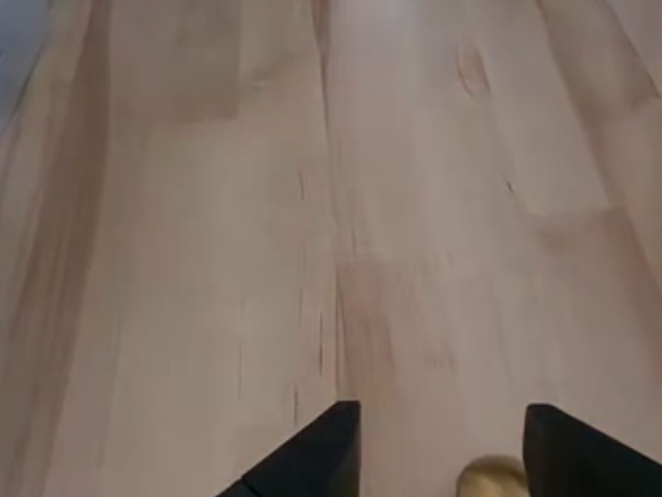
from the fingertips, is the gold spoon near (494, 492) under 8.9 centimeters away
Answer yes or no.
No
